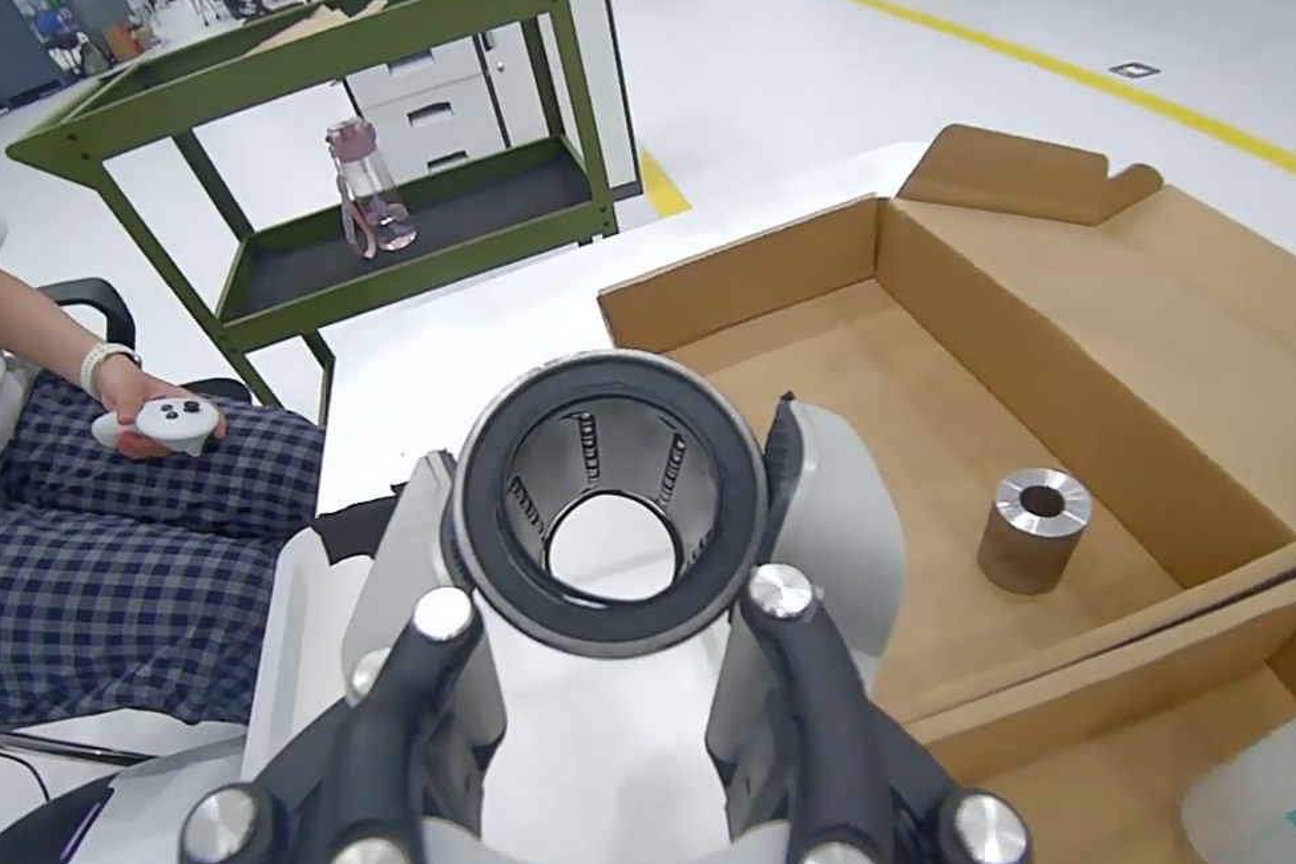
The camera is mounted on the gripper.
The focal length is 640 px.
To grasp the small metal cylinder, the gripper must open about 3.8 centimetres.
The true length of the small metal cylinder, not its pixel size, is 6.1 centimetres.
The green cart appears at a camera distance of 77.1 centimetres.
